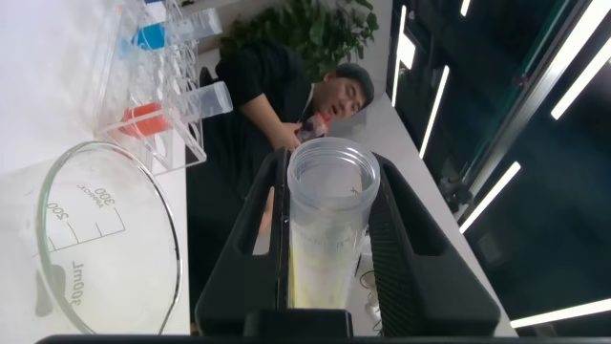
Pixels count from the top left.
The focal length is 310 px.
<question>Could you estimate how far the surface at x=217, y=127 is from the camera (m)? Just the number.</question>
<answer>0.98</answer>
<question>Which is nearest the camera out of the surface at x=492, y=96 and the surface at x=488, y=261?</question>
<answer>surface at x=492, y=96</answer>
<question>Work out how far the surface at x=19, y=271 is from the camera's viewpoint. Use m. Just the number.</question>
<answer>0.18</answer>
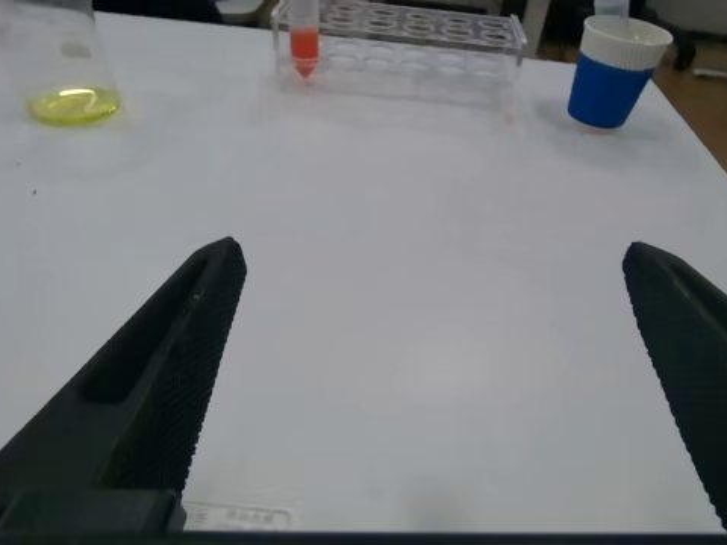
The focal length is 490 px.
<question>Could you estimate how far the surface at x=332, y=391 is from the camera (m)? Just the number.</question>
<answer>0.26</answer>
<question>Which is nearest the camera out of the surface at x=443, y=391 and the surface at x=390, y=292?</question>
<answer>surface at x=443, y=391</answer>
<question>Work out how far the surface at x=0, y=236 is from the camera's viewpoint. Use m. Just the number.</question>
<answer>0.33</answer>
